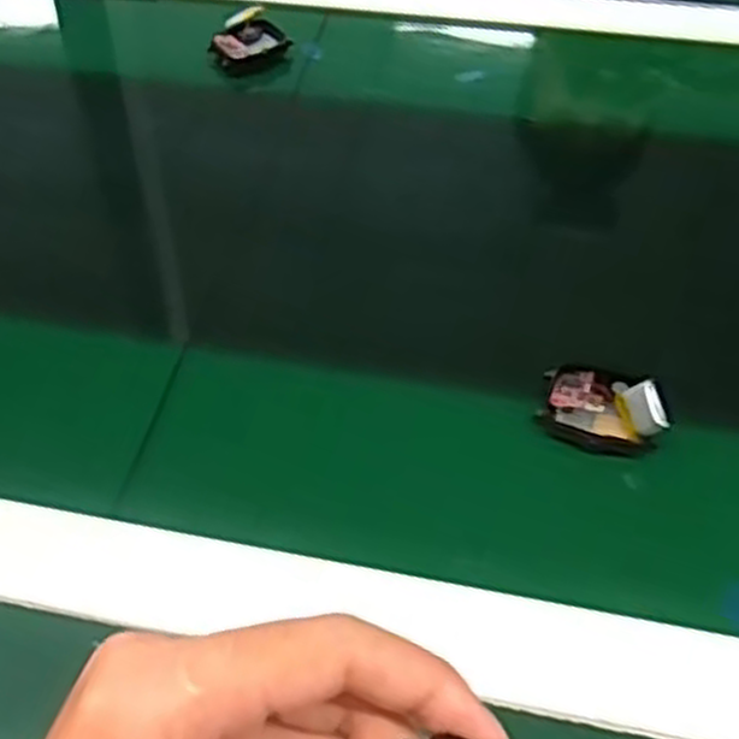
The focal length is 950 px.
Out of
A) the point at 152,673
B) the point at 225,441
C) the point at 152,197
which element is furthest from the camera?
the point at 152,197

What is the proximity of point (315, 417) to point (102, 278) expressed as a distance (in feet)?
1.57

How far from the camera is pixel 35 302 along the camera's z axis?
812mm

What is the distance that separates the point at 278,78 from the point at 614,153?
0.65 metres

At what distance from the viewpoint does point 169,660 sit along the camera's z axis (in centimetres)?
20.0

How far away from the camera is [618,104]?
70.1cm

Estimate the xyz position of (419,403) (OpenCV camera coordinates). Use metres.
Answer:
(0.021, 0.015, 0.412)

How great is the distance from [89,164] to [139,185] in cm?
4.3

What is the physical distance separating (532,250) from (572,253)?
0.05 metres

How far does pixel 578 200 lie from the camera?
3.831 ft

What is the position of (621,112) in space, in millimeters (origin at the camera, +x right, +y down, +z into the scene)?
(183, -187, 704)

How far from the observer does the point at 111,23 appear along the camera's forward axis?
656 millimetres

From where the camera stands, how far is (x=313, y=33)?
608 mm

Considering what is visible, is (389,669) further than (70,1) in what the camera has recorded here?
No

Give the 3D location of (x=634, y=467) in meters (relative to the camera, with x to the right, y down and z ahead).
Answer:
(0.111, 0.041, 0.408)

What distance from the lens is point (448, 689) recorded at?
8.73 inches

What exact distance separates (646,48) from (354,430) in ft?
1.38

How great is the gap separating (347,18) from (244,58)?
0.08 m

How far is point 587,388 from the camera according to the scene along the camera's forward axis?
1.323ft

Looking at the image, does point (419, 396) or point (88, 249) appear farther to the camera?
point (88, 249)

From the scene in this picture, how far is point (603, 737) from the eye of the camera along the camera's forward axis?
321 millimetres

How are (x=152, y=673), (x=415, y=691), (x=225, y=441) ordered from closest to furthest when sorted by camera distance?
1. (x=152, y=673)
2. (x=415, y=691)
3. (x=225, y=441)

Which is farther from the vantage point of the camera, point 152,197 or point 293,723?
point 152,197
